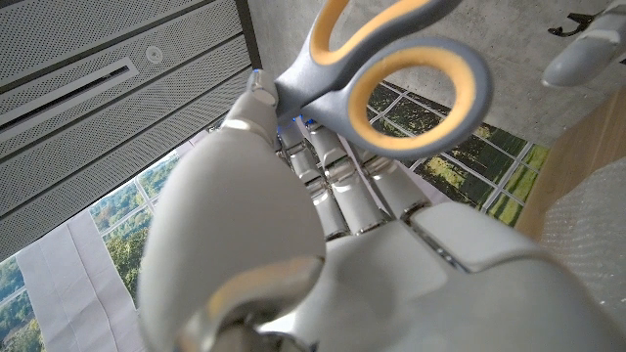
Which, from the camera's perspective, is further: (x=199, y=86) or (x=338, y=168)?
(x=199, y=86)

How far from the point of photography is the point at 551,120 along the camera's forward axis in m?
0.64

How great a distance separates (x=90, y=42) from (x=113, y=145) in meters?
0.45

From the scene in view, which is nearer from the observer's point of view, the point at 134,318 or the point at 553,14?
the point at 134,318

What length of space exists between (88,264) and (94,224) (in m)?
0.09

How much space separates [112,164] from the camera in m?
1.19

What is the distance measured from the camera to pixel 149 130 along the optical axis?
1.24 m

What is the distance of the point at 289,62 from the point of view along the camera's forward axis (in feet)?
4.39

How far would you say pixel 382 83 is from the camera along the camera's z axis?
869 millimetres

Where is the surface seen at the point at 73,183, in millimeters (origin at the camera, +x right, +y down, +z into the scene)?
(-1199, 10, 1115)

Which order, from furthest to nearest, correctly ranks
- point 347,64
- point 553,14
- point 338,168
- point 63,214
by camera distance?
point 63,214 → point 553,14 → point 338,168 → point 347,64

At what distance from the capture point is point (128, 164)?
124.7cm

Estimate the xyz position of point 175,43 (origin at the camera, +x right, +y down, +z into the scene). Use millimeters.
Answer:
(-689, -658, 1132)

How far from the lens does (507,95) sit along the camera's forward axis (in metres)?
0.67

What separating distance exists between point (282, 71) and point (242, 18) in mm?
353

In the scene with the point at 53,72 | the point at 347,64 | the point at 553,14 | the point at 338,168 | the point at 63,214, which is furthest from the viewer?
the point at 63,214

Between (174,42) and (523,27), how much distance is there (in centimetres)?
140.5

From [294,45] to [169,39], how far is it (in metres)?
0.64

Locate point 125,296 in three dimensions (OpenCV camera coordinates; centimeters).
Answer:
(-38.4, 22.4, 45.9)

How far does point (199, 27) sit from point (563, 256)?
154.6cm

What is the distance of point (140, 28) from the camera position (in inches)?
39.71

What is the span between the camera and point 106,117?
1.08 m

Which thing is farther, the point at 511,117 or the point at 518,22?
the point at 511,117
